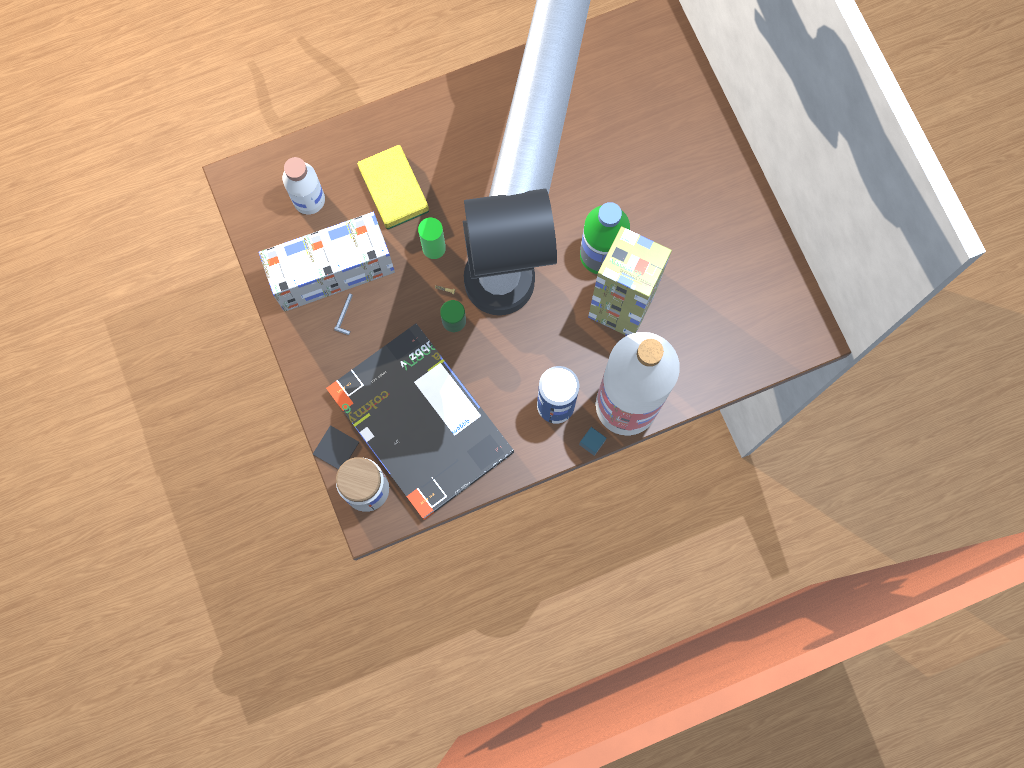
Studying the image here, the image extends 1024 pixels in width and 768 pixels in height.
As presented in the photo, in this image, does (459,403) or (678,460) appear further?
(678,460)

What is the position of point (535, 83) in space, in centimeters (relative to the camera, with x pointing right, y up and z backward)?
(2.5, 31.7, -129.7)

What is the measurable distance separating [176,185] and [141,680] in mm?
1076

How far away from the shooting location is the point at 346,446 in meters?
1.720

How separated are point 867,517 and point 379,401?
1305mm

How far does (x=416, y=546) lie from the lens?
2574 millimetres

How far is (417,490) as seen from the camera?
168.2 cm

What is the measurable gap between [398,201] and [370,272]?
11.7 cm

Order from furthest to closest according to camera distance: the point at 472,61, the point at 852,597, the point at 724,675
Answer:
the point at 472,61
the point at 852,597
the point at 724,675

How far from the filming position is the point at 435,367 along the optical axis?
172.0 centimetres

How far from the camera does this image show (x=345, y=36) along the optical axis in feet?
9.281

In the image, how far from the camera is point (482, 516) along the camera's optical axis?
8.491 ft

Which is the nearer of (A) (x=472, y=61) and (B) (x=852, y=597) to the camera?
(B) (x=852, y=597)

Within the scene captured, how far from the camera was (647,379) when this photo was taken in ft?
4.816

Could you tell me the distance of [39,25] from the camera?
2.835 metres

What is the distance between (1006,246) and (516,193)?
1.845 m

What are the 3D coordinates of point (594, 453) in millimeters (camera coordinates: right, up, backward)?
(114, -96, -1703)
